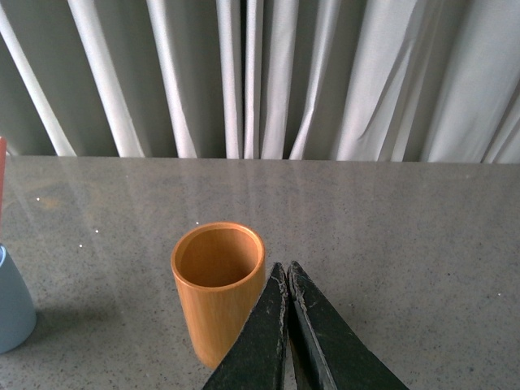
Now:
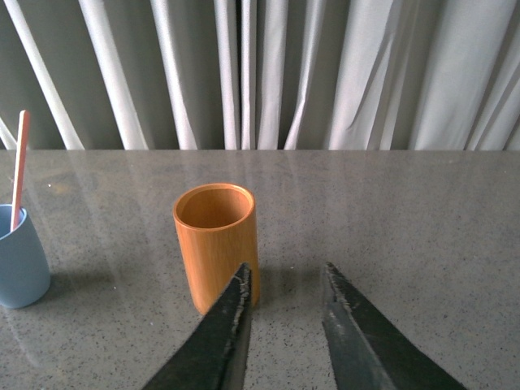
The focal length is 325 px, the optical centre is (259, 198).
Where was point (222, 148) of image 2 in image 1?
[223, 156]
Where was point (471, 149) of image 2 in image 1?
[489, 161]
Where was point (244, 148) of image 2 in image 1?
[247, 157]
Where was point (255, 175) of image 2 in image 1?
[259, 189]
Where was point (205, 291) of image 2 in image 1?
[208, 345]
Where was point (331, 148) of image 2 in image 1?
[339, 158]
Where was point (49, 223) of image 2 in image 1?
[37, 245]
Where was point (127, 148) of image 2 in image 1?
[121, 155]
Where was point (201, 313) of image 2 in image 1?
[202, 362]
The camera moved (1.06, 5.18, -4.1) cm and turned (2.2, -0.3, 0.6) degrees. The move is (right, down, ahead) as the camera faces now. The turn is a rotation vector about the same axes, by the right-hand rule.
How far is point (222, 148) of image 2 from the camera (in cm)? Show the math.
Same point in image 1: (223, 156)
Lens distortion: small
Corrected for the turn = (223, 156) rotated by (-2.2, 0.3, -0.6) degrees = (224, 169)
Parallax in y = 169 − 148 = 21 px
Pixels from centre = 169 − 198 = -29 px
Depth = (focal length × move down − pixels from centre × move ahead) ÷ parallax = (325 × 5.18 − (-29) × (-4.1)) ÷ 21 = (1683.5 − 118.9) ÷ 21 = 1564.6 ÷ 21 = 74.5 cm
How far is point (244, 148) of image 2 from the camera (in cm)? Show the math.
Same point in image 1: (247, 157)
Lens distortion: small
Corrected for the turn = (247, 157) rotated by (-2.2, 0.3, -0.6) degrees = (248, 170)
Parallax in y = 170 − 148 = 22 px
Pixels from centre = 170 − 198 = -28 px
Depth = (focal length × move down − pixels from centre × move ahead) ÷ parallax = (325 × 5.18 − (-28) × (-4.1)) ÷ 22 = (1683.5 − 114.8) ÷ 22 = 1568.7 ÷ 22 = 71.3 cm
